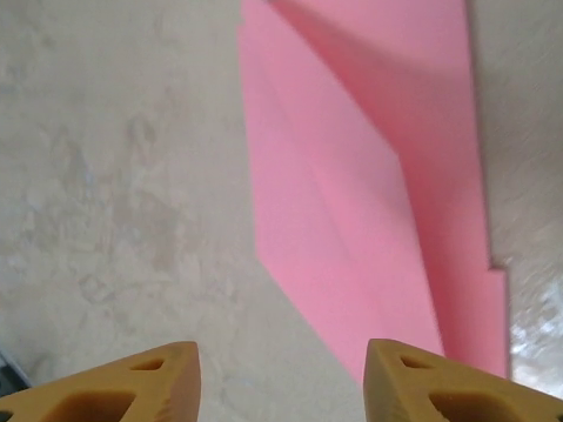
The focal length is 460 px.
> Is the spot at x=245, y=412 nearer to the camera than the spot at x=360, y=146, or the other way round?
spot at x=360, y=146
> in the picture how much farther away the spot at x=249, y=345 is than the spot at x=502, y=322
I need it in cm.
7.8
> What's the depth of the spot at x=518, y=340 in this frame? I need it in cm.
13.5
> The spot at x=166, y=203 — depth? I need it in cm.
24.7
